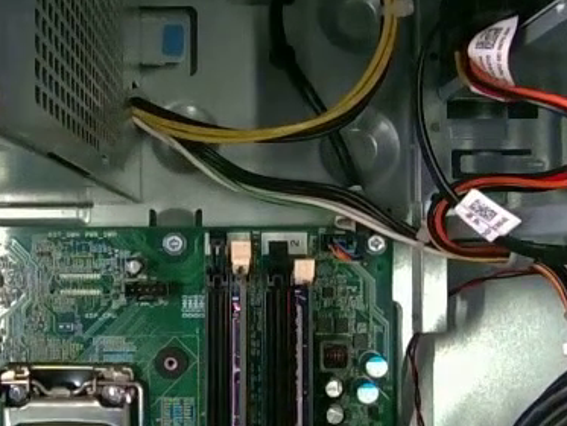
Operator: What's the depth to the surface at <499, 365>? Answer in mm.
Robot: Close to 240 millimetres.
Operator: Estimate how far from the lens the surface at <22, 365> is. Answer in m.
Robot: Around 0.203 metres.
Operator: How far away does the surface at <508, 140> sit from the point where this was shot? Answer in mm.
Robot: The camera is 235 millimetres from the surface at <508, 140>.
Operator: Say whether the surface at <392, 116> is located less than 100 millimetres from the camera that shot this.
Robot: No.
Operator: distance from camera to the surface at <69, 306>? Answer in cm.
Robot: About 20.9 centimetres.
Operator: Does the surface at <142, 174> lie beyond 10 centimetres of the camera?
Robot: Yes.
